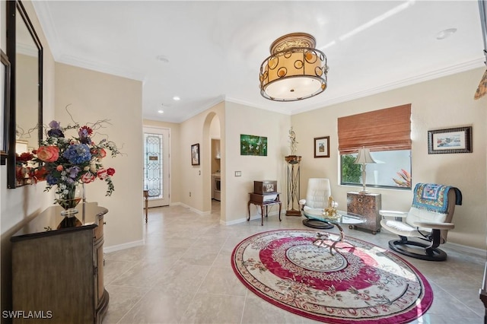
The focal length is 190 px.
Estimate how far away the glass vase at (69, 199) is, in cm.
163.1
